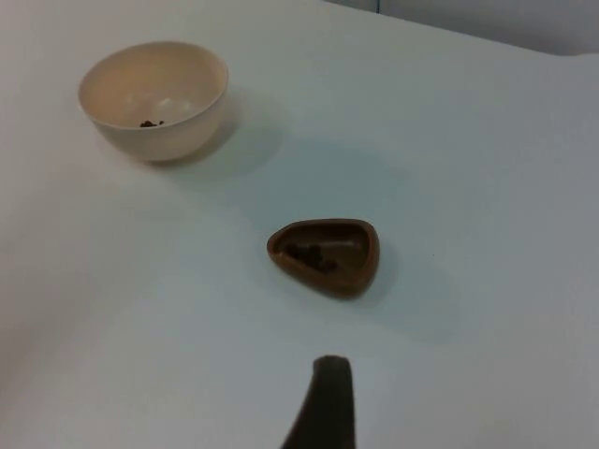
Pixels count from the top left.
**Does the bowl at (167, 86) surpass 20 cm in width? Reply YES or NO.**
NO

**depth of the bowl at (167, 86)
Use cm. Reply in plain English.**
I'd say 62.6 cm.

